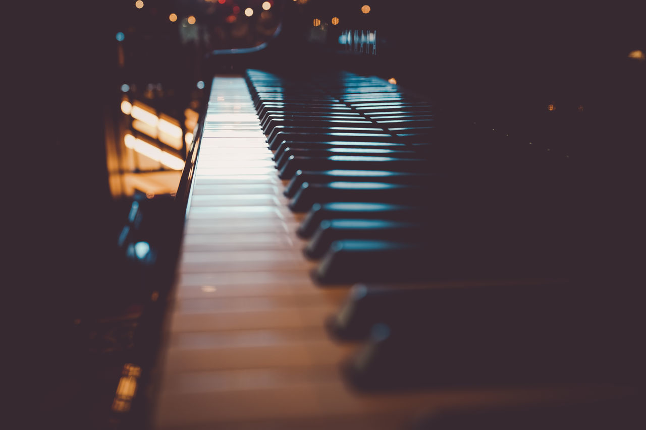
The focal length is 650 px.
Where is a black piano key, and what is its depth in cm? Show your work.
Location: (496, 353)
Edges: (347, 363), (639, 348)
Span in the image = √((639 - 347)² + (363 - 348)²) = 292 px
Physical span ≈ 9.5 cm
Depth = focal length · physical span / span in the image = 650 · 9.5 / 292 = 21.1 cm
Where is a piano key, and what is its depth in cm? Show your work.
Location: (440, 303)
Edges: (329, 318), (583, 289)
Span in the image = √((583 - 329)² + (318 - 289)²) = 256 px
Physical span ≈ 8.8 cm
Depth = focal length · physical span / span in the image = 650 · 8.8 / 256 = 22.3 cm
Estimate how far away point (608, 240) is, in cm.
27.7
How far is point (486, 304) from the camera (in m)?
0.229
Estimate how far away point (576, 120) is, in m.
0.321
